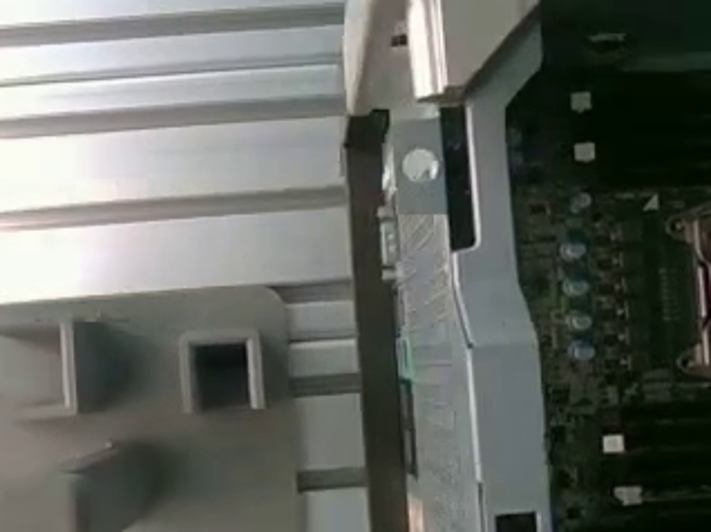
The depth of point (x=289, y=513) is 36.0 cm.
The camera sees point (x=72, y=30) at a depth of 38.3 cm.
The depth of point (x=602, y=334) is 36.3 cm.
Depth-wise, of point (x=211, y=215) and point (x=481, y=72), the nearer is point (x=481, y=72).
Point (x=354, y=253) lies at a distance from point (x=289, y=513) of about 11.0 cm.
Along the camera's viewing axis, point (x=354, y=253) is 36.1 cm out.
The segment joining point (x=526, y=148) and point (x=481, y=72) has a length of 14.9 cm.
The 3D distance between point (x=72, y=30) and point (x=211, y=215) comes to 10.0 cm.
